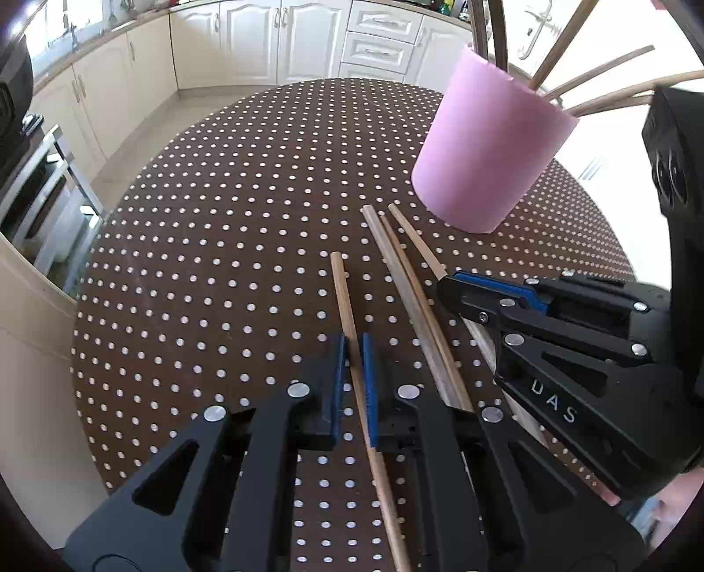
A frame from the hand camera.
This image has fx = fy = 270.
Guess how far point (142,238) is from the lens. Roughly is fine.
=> 0.13 metres
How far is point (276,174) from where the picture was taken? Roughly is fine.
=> 0.17 metres
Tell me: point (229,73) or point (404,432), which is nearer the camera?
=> point (404,432)
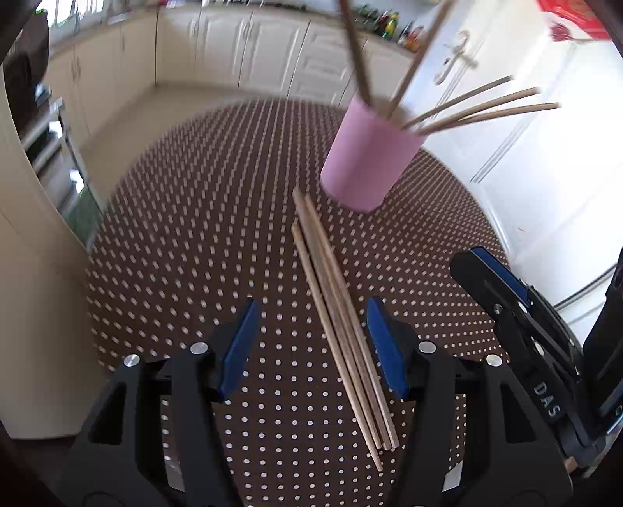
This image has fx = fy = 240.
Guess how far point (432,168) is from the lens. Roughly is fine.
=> 0.39 metres
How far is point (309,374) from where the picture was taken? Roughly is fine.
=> 0.16 metres
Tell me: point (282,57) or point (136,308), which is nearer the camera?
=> point (136,308)
